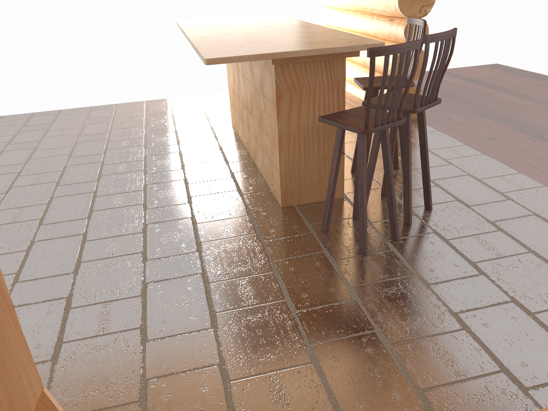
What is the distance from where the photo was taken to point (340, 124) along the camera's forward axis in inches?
114

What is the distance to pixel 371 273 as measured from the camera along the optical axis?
9.64 ft

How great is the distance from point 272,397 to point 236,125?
4.01 metres

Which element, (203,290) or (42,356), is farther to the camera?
(203,290)

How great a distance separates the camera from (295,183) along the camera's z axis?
3.78 m

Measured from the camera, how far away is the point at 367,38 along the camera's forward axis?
3.31 meters

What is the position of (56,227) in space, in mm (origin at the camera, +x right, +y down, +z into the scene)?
(-1711, 170, 3732)

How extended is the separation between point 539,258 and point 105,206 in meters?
3.29

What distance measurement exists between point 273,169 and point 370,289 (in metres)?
1.50

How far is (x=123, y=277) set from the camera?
3.05m

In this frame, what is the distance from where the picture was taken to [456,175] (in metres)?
4.23

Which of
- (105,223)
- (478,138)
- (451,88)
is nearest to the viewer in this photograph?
(105,223)

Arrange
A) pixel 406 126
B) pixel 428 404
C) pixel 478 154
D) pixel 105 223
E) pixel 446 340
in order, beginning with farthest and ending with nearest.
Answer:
1. pixel 478 154
2. pixel 105 223
3. pixel 406 126
4. pixel 446 340
5. pixel 428 404

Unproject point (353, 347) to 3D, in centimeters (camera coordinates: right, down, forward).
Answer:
(40, 71, 238)

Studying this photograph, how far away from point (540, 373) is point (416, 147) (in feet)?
10.2

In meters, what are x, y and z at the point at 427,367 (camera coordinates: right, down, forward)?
(0.72, 0.76, 2.23)

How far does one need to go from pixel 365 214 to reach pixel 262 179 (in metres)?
1.54

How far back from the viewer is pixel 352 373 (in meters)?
2.23

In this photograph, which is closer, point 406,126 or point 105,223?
point 406,126

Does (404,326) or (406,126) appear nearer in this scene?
(404,326)

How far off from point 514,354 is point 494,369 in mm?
158

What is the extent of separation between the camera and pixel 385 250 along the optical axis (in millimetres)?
3171

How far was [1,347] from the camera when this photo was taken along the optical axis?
0.66 metres
